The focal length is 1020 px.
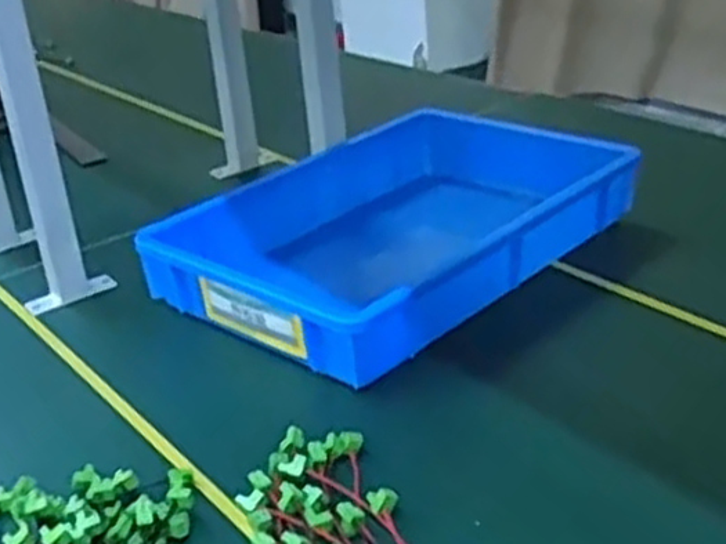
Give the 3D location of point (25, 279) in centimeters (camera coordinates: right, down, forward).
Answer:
(-35.0, 0.8, 104.5)

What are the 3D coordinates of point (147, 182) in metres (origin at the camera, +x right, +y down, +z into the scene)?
(-0.301, -0.124, 1.411)

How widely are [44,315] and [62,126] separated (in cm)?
44.0

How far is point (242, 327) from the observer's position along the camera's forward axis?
89.3 centimetres

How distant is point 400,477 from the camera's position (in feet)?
2.638

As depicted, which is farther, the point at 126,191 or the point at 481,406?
the point at 126,191

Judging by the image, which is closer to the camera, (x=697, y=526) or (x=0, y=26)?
(x=697, y=526)

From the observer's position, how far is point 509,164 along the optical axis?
3.765 ft

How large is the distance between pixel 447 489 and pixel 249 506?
7.36 inches

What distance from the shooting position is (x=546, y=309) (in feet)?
2.903

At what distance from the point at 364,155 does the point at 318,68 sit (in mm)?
106

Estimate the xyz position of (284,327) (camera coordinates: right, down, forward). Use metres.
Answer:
(-0.065, 0.046, 0.843)

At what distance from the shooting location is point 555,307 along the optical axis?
2.908 feet

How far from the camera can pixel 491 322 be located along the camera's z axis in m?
0.878

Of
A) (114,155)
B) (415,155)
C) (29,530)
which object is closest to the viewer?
(29,530)

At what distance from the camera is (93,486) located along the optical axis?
2.270 feet

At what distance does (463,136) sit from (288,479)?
1.870ft

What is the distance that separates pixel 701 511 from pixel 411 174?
0.520 meters

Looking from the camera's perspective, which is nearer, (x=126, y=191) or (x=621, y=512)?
(x=621, y=512)

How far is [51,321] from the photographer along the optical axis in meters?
0.973

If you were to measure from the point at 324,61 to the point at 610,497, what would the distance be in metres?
0.554

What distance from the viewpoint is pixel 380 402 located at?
0.838 m

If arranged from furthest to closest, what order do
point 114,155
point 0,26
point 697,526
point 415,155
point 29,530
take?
point 114,155 > point 415,155 > point 0,26 > point 697,526 > point 29,530
